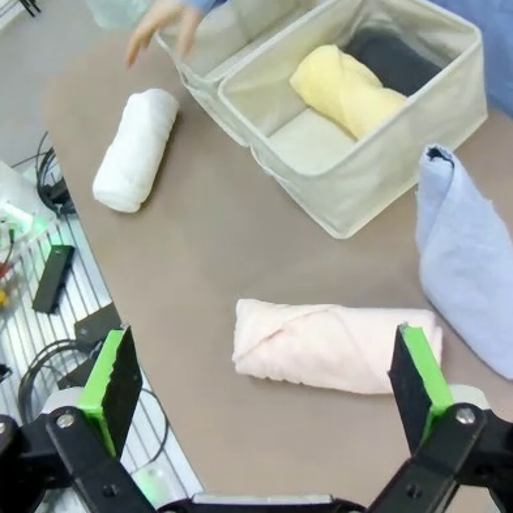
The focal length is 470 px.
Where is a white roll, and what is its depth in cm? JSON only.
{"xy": [122, 186], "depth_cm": 67.5}
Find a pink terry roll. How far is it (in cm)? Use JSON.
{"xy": [330, 346], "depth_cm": 44.5}
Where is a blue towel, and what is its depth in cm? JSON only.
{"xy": [473, 277], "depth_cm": 40.2}
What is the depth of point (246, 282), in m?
0.60
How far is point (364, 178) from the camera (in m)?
0.51
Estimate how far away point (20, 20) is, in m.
3.63
